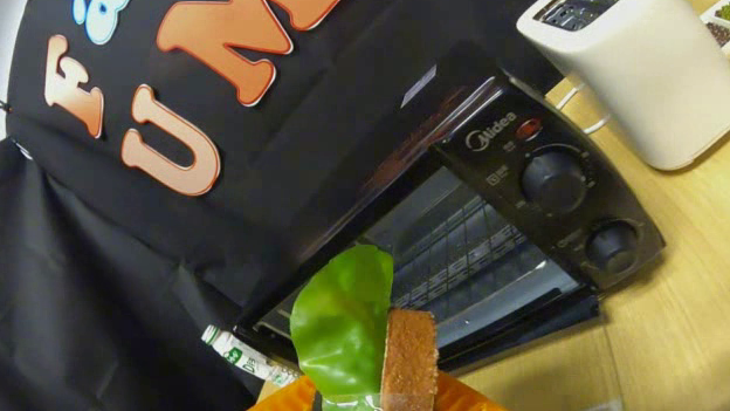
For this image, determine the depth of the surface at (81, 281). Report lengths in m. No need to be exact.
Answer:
It's 0.82 metres away.
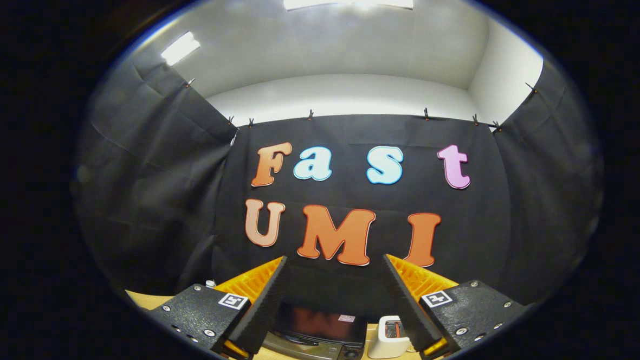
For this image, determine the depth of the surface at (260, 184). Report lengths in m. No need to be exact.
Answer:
It's 0.99 metres away.
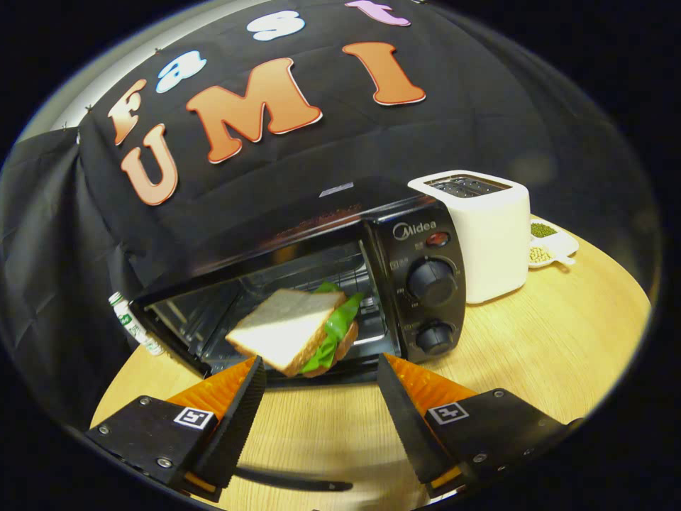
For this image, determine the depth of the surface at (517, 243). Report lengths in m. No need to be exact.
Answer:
It's 0.22 metres away.
